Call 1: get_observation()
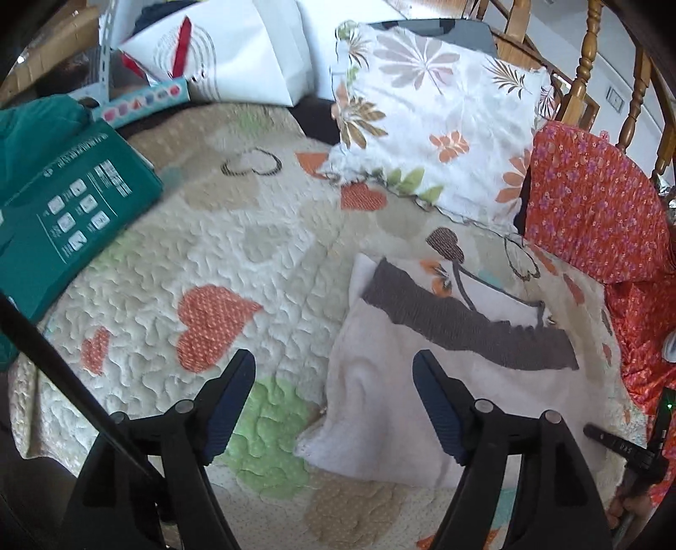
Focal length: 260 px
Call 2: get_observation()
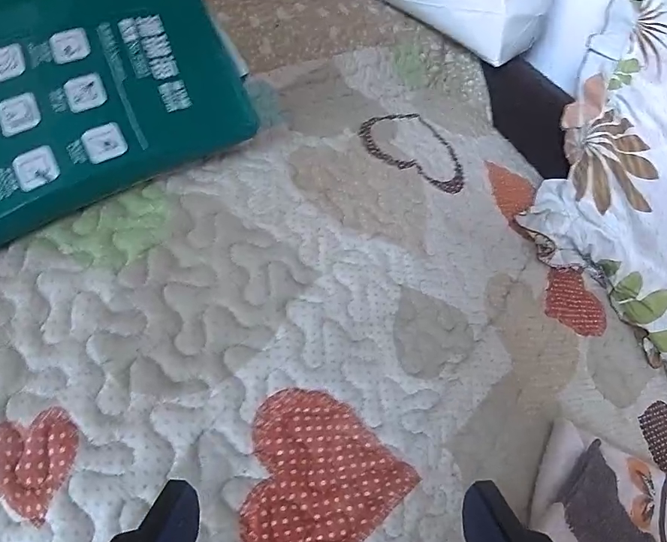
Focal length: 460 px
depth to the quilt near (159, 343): 0.199 m.
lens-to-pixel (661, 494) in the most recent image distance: 0.286 m.
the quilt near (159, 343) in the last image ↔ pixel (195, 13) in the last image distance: 0.219 m.
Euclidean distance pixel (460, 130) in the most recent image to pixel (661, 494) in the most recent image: 0.415 m.
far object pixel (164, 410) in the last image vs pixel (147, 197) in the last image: Pixel (147, 197) in the last image.
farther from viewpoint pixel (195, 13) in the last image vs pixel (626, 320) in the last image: Pixel (626, 320) in the last image.
